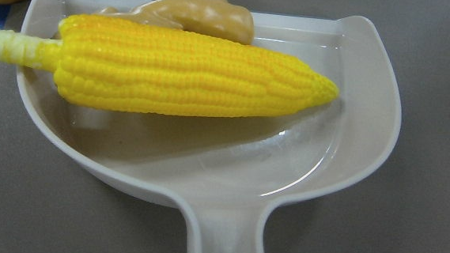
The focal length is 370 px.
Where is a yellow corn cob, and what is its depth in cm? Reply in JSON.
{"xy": [110, 63], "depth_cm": 18.2}
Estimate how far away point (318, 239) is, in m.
0.23
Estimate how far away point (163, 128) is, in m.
0.24
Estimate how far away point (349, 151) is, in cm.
23.9
